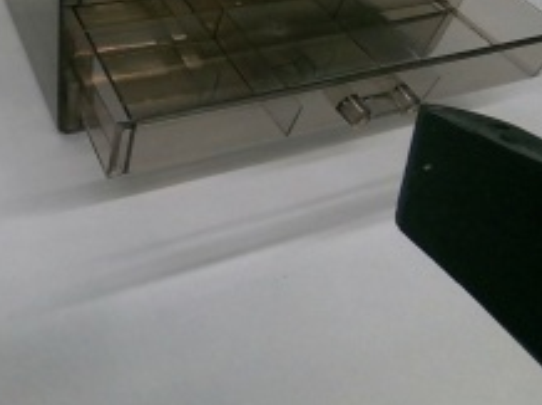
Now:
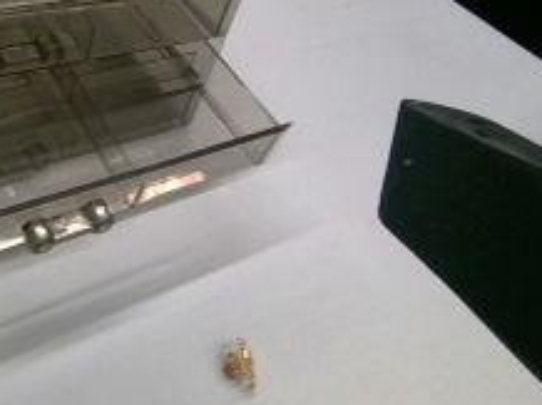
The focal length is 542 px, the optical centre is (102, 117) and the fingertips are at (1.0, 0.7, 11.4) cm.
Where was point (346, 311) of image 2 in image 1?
out of view
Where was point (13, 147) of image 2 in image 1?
[282, 59]
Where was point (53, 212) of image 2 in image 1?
[366, 91]
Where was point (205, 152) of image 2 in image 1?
[498, 48]
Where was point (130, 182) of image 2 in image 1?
[429, 72]
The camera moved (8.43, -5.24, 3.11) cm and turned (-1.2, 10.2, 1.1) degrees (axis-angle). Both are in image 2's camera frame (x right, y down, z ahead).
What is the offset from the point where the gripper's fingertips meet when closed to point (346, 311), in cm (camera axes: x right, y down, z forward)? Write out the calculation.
In image 1: out of view, so can't triangulate
Estimated depth: about 25.3 cm
Right of the camera: about 11.5 cm
Down from the camera: about 9.2 cm
From the fingertips = (right, down, depth) - fingertips = (11.5, 9.2, 25.3) - (1.0, 0.7, 11.4) = (10.5, 8.5, 13.9) cm
If I closed now, would that point be between the fingertips? no
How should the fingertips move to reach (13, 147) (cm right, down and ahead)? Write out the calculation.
In image 1: (282, 59)
Lens distortion: small
Without the rotation = (282, 59) rotated by (1.2, -10.2, -1.1) degrees = (179, 48)
Shift in x = 179 - 13 = 166 px
Pixels from centre = 179 - 102 = 77 px
Depth = (focal length * move right - pixels from centre * move ahead) / shift = (542 * 8.43 - 77 * 3.11) / 166 = (4569.06 - 239.47) / 166 = 4329.59 / 166 = 26.1 cm
Right of the camera = (x - centre x) * depth / focal length = (13 - 102) * 26.1 / 542 = -4.3 cm
Down from the camera = (y - centre y) * depth / focal length = (147 - 117) * 26.1 / 542 = 1.4 cm
From the fingertips = (right, down, depth) - fingertips = (-4.3, 1.4, 26.1) - (1.0, 0.7, 11.4) = (-5.3, 0.7, 14.7) cm
If I closed now, would that point be between the fingertips? no
